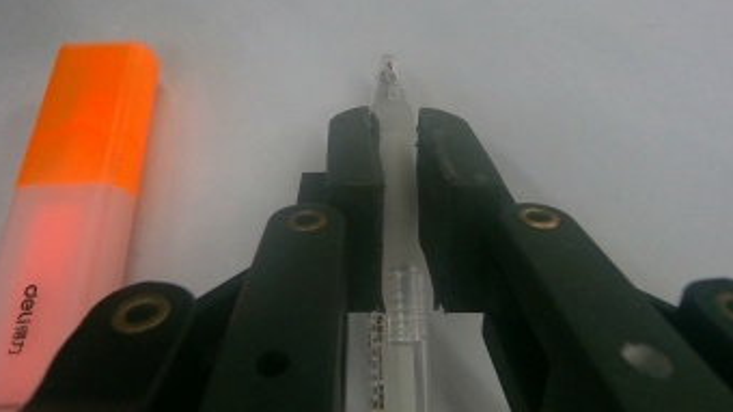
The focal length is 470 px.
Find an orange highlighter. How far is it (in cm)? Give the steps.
Pixel: (61, 253)
Edge pixels: (8, 216), (126, 252)
Size in the image = sqrt((126 - 8)**2 + (252 - 216)**2) = 123 px
Physical size ~ 2.4 cm
Distance = focal length * physical size / size in the image = 470 * 2.4 / 123 = 9.2 cm
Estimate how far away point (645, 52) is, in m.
0.137
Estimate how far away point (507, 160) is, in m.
0.120
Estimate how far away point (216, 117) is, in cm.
12.6
